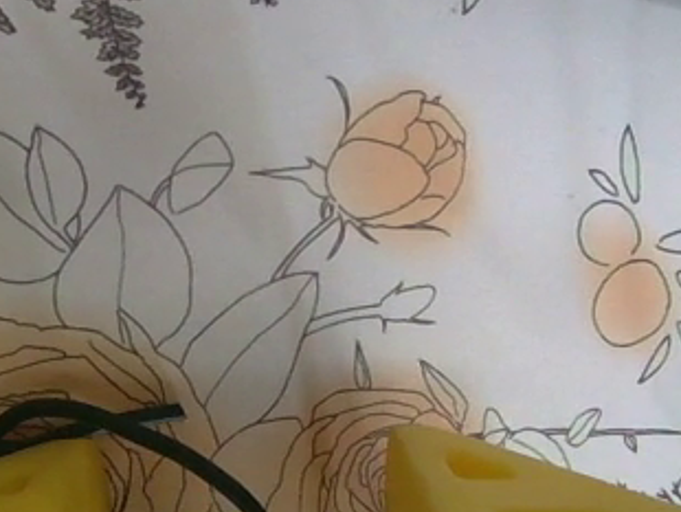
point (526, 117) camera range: 0.112 meters
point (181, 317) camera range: 0.097 meters
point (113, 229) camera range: 0.093 meters
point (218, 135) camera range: 0.096 meters
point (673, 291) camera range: 0.124 meters
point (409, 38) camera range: 0.105 meters
